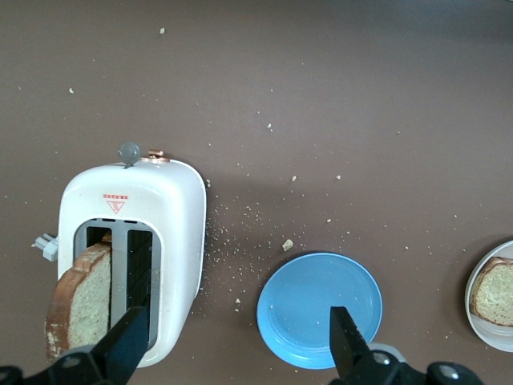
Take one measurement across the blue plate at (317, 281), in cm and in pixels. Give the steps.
True span ≈ 19.8 cm
Opposite edges: (266, 344), (370, 273)
Span in the image = √((370 − 266)² + (344 − 273)²) = 126 px
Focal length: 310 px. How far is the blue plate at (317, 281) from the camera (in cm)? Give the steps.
Depth = focal length × true span ÷ span in the image = 310 × 19.8 ÷ 126 = 48.7 cm
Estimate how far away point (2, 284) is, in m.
0.482
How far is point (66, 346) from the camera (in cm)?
25.7
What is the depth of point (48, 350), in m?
0.254
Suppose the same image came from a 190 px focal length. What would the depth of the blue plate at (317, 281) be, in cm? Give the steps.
Depth = focal length × true span ÷ span in the image = 190 × 19.8 ÷ 126 = 29.9 cm
